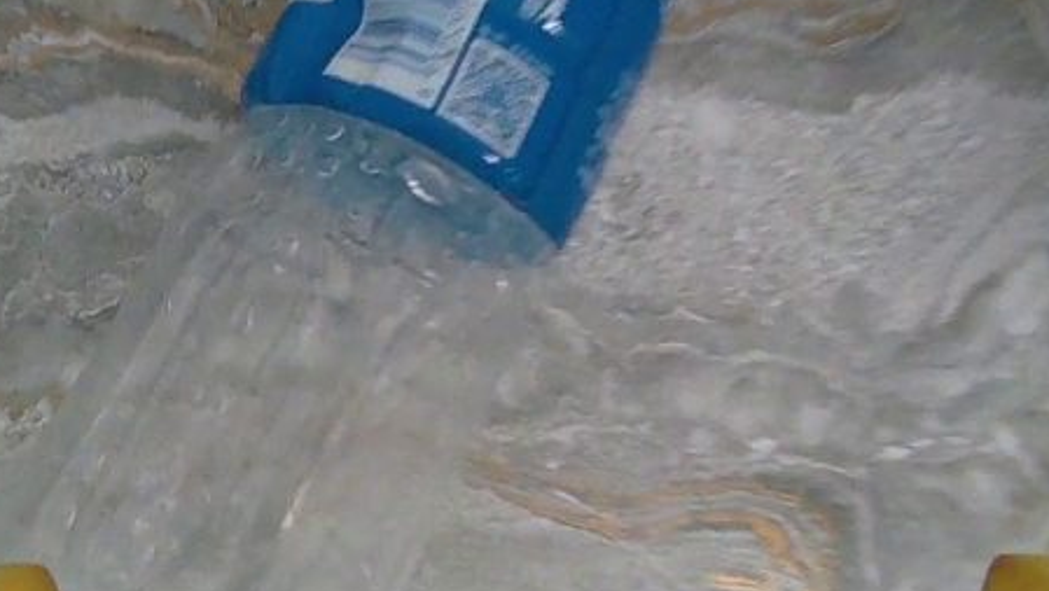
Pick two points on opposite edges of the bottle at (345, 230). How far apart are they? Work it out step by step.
Physical span ≈ 7.6 cm
Edges: (216, 152), (524, 338)
Span in pixels = √((524 - 216)² + (338 - 152)²) = 360 px
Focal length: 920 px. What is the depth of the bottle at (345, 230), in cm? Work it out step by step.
Depth = focal length × physical span / span in pixels = 920 × 7.6 / 360 = 19.4 cm
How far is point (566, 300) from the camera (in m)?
0.20
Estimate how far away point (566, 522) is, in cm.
19.6
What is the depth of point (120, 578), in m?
0.18
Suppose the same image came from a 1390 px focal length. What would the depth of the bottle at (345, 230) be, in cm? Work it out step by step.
Depth = focal length × physical span / span in pixels = 1390 × 7.6 / 360 = 29.3 cm
